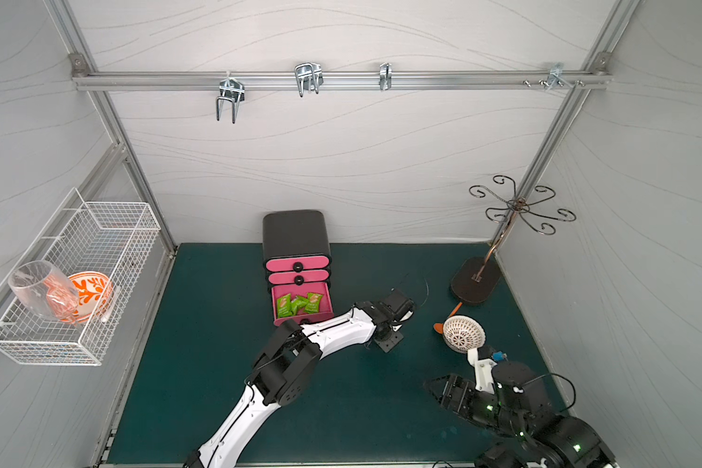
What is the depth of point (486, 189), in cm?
92.2
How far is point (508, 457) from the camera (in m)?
0.67
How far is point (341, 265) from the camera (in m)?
1.15
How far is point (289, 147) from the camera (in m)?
0.98
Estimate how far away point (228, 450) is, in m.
0.63
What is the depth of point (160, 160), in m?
1.01
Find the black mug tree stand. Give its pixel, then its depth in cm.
(476, 278), 112.2 cm
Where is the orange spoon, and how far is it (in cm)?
(438, 326), 101.1 cm
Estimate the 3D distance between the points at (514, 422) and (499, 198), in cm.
59.6
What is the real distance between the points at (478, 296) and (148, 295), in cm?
108.2
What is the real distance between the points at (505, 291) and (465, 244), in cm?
22.4
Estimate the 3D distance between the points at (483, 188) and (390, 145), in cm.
28.4
